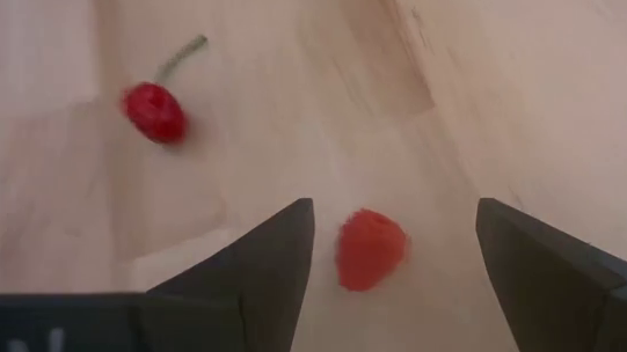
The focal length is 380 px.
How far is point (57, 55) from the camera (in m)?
0.182
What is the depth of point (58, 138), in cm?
16.6
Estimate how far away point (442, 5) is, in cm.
17.7
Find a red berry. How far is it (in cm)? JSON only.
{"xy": [153, 110], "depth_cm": 14.3}
